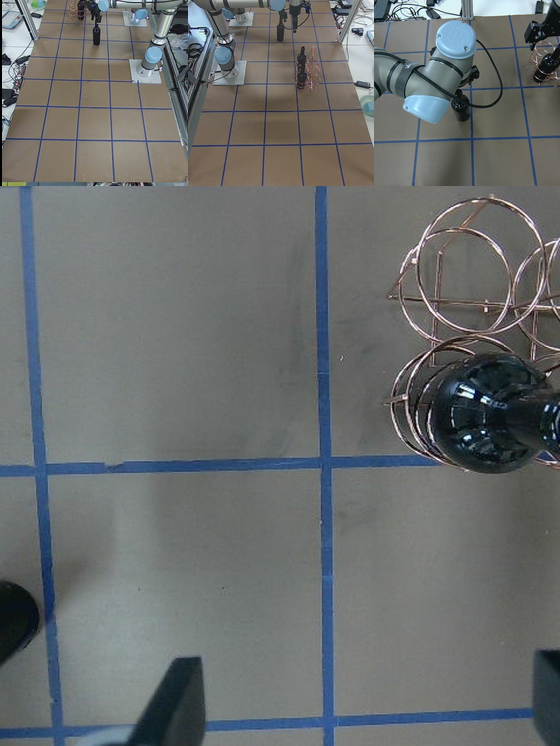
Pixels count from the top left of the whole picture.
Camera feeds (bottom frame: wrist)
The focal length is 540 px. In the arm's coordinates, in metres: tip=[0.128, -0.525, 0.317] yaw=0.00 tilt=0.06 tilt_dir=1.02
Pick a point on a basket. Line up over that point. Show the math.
Basket: pixel (509, 256)
Spot straight below the gripper: (328, 517)
Error right in the picture ≈ 0.159 m
Error up in the picture ≈ 0.223 m
Picture right, in the arm's axes = (cos(yaw), sin(yaw)) = (cos(0.00), sin(0.00)) = (1.000, 0.000)
Picture up, in the arm's axes = (-sin(yaw), cos(yaw)) = (0.000, 1.000)
Move = error right · picture right + error up · picture up = 0.159 · (1.000, 0.000) + 0.223 · (0.000, 1.000) = (0.159, 0.223) m
Target = tip + move = (0.128, -0.525) + (0.159, 0.223) = (0.287, -0.302) m
Length of the move = √(0.159² + 0.223²) = 0.274 m
Lined up to begin with (within 0.02 m)? 0.274 ≥ 0.02, so no
